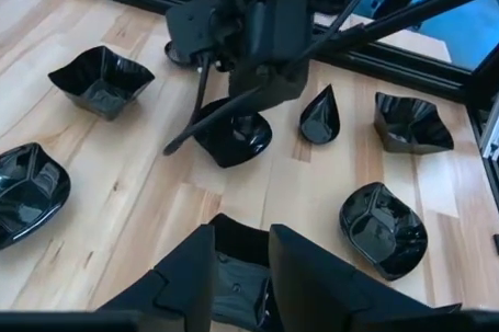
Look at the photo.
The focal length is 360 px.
Which way should a virtual pan shift the view, right or left, so that the glossy black leaf-shaped mini plate located at (10, 195) drifts toward the edge?
A) right B) left
A

Does the right half of the photo contain more or less of the small glossy black plate located at (383, 230) than the left half?
A) less B) more
B

Panning which way, right or left, would be sensible if you want the glossy black leaf-shaped mini plate located at (10, 195) centred in the shot?
A) left B) right
A

Scanning the photo from its right edge to its left, does the centre come after or before the small glossy black plate located at (383, 230)?
A) before B) after
B

